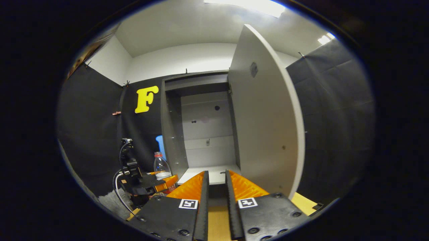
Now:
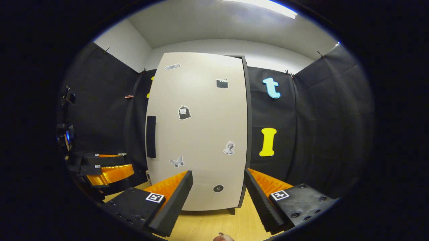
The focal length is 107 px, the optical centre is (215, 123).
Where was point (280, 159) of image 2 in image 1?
hidden
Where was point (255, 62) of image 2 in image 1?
hidden
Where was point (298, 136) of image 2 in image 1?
hidden
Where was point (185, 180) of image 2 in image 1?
on the gripper
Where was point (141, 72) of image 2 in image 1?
[125, 85]
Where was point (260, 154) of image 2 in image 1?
hidden
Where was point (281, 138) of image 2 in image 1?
hidden
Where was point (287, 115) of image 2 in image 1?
hidden
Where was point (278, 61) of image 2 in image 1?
hidden
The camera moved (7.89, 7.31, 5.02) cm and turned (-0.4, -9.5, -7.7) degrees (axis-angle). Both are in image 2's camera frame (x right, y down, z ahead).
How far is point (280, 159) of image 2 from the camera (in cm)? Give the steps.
In image 1: hidden, so can't triangulate
Depth: about 81.2 cm
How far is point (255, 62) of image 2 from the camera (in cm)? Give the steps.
In image 1: hidden, so can't triangulate
Depth: about 104.6 cm
